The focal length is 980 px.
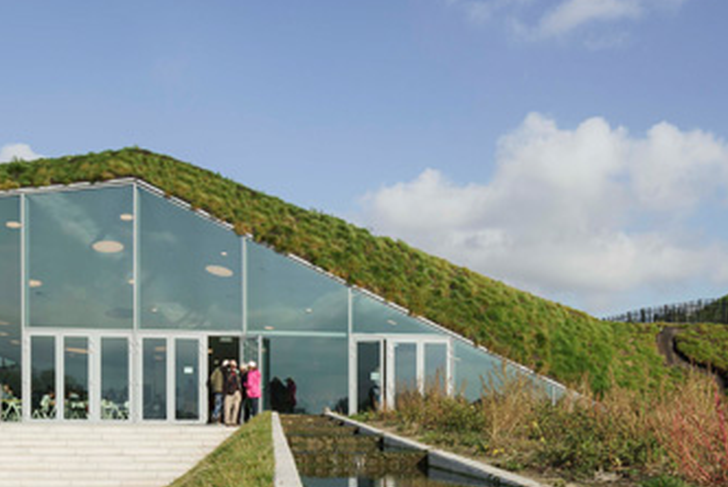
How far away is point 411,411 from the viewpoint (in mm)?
17925

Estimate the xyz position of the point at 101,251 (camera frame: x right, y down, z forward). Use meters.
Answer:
(-6.17, 0.20, 24.86)

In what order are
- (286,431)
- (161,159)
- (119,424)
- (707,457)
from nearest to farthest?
(707,457) < (286,431) < (119,424) < (161,159)

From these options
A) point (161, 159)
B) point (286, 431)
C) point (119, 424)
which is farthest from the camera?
point (161, 159)

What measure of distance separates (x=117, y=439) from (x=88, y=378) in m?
4.14

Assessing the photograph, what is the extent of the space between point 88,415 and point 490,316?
394 inches

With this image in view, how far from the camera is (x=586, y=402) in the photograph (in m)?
12.5

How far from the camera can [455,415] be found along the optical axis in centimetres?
1614

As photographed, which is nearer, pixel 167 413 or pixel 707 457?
pixel 707 457

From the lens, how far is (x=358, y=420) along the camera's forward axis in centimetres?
2088

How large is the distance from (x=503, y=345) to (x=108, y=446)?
32.4ft

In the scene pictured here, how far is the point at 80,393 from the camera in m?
24.5

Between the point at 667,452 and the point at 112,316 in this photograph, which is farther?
the point at 112,316

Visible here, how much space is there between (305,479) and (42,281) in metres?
15.3

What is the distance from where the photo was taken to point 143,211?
24.9m

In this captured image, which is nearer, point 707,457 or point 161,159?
point 707,457

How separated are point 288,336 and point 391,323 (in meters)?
2.50

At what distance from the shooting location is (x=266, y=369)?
2436 centimetres

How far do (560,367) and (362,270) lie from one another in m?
5.77

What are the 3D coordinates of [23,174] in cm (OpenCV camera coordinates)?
(-811, -166, 2533)

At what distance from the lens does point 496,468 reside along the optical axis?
988 cm

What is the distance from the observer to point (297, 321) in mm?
24412

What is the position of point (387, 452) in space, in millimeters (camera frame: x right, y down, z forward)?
(321, 2616, 12348)
